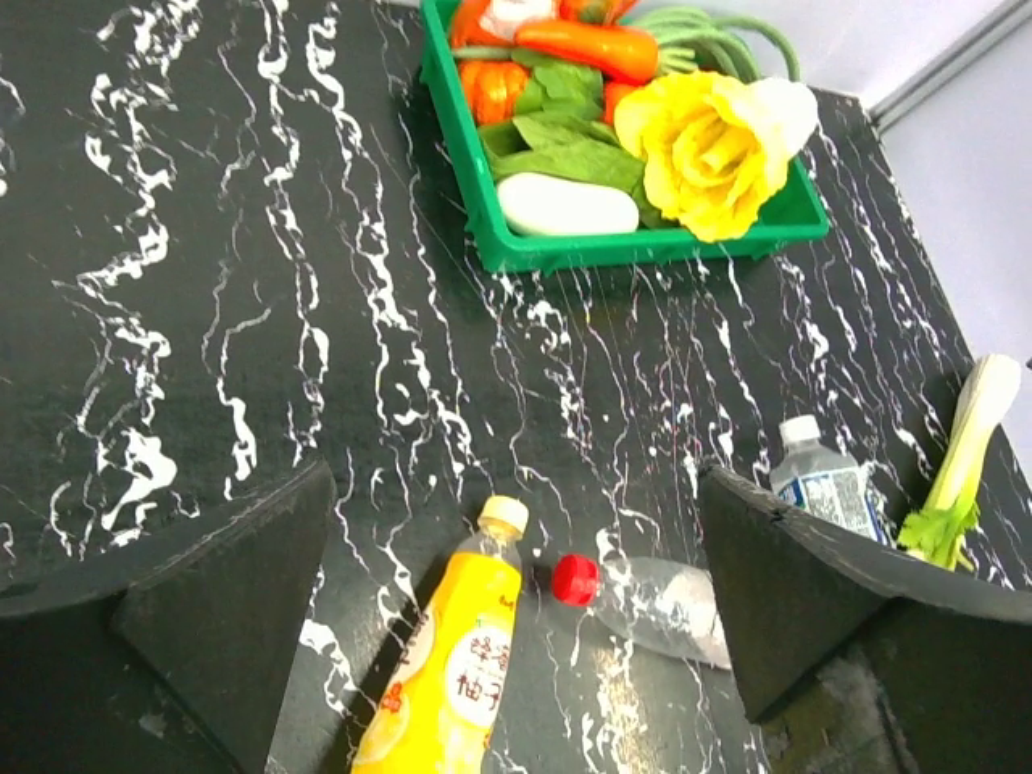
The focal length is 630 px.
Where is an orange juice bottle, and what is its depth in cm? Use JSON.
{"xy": [431, 724], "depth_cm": 32.6}
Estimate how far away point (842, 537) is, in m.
0.10
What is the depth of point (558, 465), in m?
0.48
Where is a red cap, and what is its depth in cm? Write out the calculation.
Location: (574, 579)
Edges: (576, 555), (576, 605)
Span in pixels = 605 - 555 = 50 px
True span ≈ 3.2 cm
Depth = focal length × true span / span in pixels = 630 × 3.2 / 50 = 40.3 cm
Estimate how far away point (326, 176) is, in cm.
48.4
